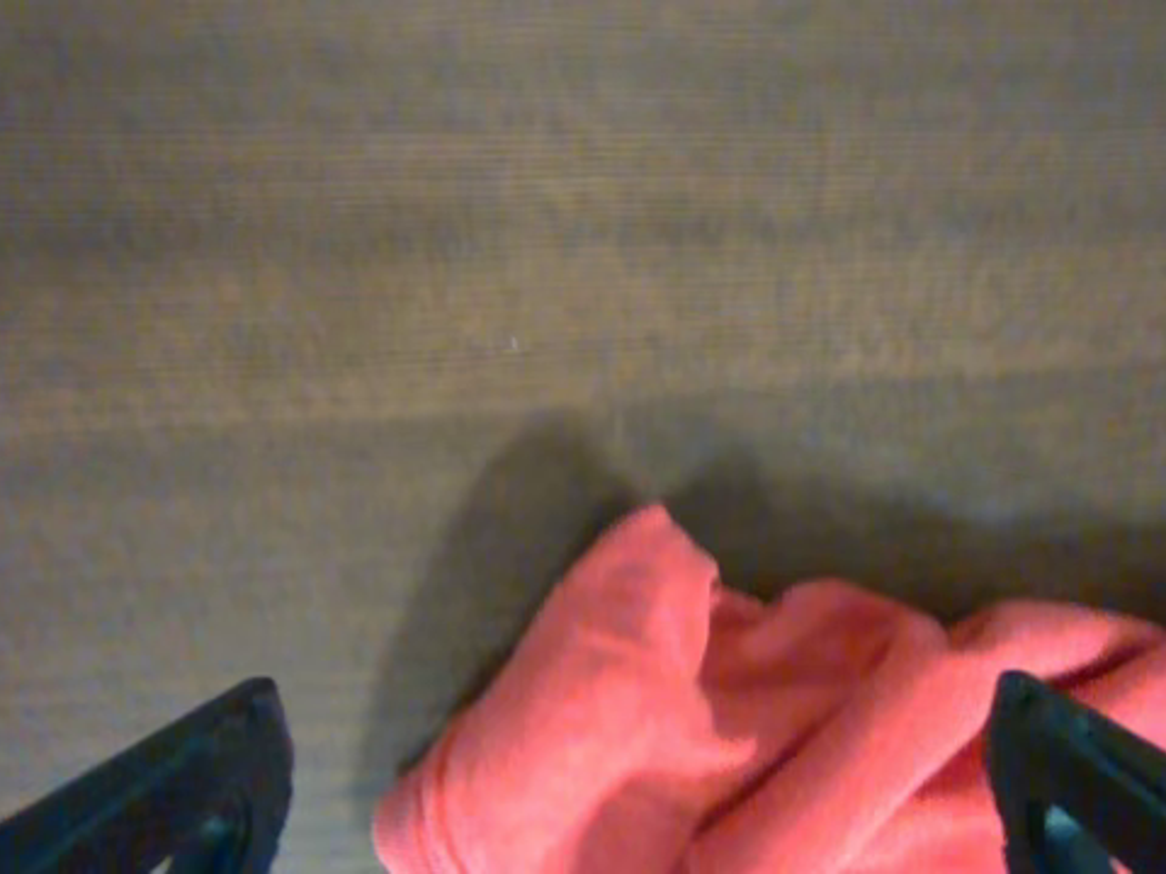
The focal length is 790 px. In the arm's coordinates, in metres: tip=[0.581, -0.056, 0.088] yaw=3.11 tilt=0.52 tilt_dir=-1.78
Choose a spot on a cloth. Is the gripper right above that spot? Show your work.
Cloth: pixel (720, 731)
Where the gripper would land: (605, 623)
Offset right in the picture ≈ 0.023 m
Offset up in the picture ≈ -0.022 m
Picture right, in the arm's axes = (cos(yaw), sin(yaw)) = (cos(3.11), sin(3.11)) = (-1.000, 0.032)
Picture up, in the arm's axes = (-sin(yaw), cos(yaw)) = (-0.032, -1.000)
Move = offset right × picture right + offset up × picture up = 0.023 × (-1.000, 0.032) + (-0.022) × (-0.032, -1.000) = (-0.022, 0.023) m
Target = tip + move = (0.581, -0.056) + (-0.022, 0.023) = (0.559, -0.033) m
Length of the move = √((-0.022)² + 0.023²) = 0.032 m
Lined up (within 0.02 m)? 0.032 ≥ 0.02, so no
